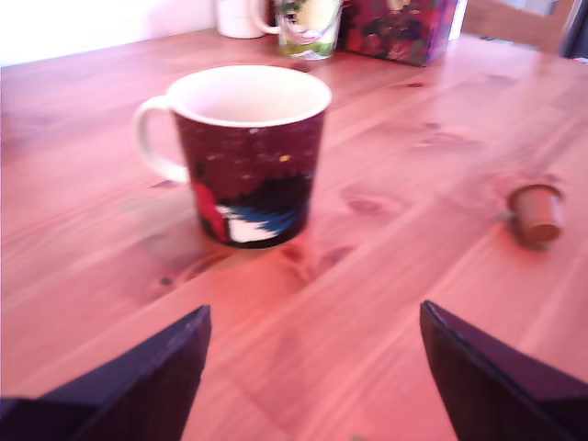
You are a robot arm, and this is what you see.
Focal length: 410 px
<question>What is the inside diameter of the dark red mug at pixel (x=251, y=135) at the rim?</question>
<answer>3.0 inches</answer>
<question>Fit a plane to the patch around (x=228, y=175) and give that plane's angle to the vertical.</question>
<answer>7 deg</answer>
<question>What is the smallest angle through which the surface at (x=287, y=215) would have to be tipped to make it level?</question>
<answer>83 deg</answer>
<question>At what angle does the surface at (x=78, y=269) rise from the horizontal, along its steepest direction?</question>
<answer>0 deg</answer>
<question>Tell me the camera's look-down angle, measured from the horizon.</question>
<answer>37 deg</answer>
